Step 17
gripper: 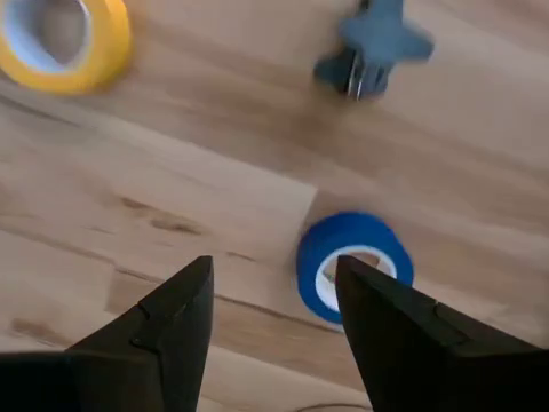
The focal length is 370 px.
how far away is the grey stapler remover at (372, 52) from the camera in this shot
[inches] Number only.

6.7

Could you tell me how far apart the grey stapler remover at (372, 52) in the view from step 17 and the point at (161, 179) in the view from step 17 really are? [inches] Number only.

4.9

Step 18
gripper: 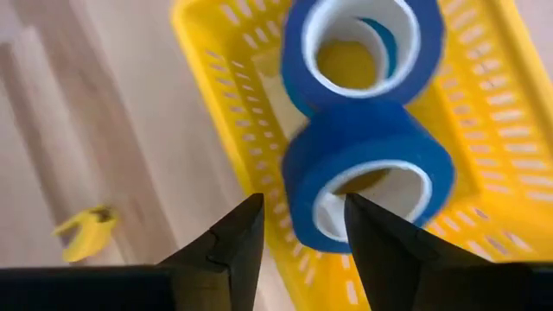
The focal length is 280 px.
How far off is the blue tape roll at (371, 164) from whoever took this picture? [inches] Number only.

3.7

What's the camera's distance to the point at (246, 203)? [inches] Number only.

3.7

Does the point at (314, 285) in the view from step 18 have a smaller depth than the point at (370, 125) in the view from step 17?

yes

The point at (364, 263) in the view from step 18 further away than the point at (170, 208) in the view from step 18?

no

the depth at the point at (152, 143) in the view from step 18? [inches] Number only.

7.2

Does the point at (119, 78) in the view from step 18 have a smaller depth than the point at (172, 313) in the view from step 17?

no

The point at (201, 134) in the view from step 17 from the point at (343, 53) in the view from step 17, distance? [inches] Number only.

3.2

